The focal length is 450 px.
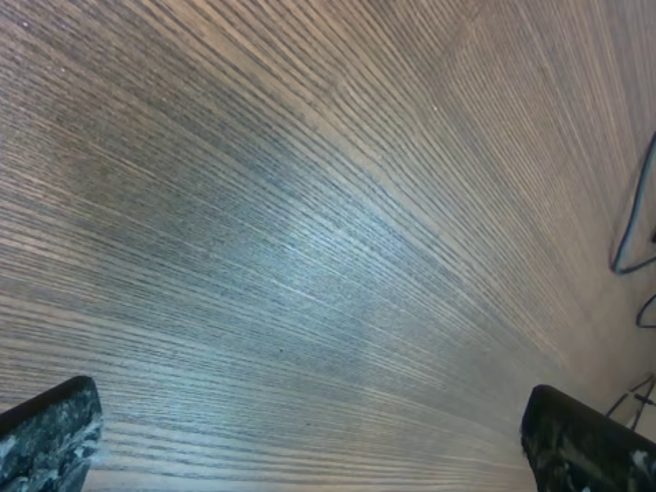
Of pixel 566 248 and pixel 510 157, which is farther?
pixel 566 248

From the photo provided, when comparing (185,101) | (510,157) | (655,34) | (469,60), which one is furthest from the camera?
(655,34)

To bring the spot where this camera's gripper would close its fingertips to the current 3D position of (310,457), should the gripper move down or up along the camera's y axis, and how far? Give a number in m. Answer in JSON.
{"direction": "down", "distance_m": 0.084}

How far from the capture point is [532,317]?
34.1 cm

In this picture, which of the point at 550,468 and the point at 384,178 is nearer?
the point at 550,468

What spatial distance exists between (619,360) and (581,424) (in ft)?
1.970

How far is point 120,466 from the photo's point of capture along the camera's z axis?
0.171m

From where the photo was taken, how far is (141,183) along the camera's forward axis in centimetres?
13.0

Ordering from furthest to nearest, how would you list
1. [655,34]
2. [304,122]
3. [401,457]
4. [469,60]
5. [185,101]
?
[401,457] > [655,34] > [469,60] > [304,122] > [185,101]

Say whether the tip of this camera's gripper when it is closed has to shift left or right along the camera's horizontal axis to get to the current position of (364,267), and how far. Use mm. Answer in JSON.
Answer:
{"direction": "right", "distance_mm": 19}

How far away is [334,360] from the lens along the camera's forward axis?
220 millimetres

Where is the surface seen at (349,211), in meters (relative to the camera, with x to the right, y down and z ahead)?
(0.009, -0.014, 0.183)

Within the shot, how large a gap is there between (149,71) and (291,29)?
0.150ft

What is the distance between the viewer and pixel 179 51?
12.1cm

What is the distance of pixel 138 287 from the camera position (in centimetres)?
14.4

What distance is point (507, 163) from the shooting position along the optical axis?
0.234m

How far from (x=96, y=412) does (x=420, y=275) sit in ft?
0.560

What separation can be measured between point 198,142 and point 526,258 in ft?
0.778

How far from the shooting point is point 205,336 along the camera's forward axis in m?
0.168

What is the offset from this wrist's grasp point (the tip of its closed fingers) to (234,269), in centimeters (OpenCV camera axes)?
(-3.1, -2.5, 6.7)

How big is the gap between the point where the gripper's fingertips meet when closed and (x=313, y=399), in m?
0.137

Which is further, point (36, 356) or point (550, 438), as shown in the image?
point (36, 356)

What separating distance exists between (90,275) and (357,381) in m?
0.154

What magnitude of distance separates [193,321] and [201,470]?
84mm

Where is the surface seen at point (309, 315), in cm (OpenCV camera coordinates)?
(-0.8, 3.0, 19.6)

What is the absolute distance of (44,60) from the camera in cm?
10.4

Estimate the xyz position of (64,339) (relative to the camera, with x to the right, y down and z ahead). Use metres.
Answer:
(-0.083, 0.029, 0.136)
